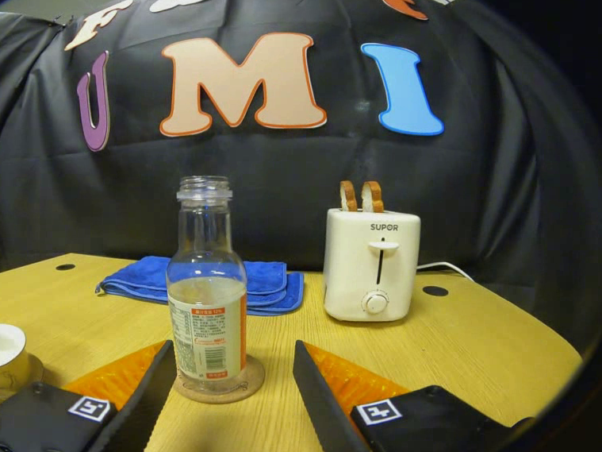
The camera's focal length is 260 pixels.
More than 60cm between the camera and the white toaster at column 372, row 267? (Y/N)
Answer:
N
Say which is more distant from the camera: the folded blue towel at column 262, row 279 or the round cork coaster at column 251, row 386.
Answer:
the folded blue towel
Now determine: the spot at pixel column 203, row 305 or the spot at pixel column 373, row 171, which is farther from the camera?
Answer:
the spot at pixel column 373, row 171
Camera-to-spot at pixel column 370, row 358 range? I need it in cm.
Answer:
~24.4cm
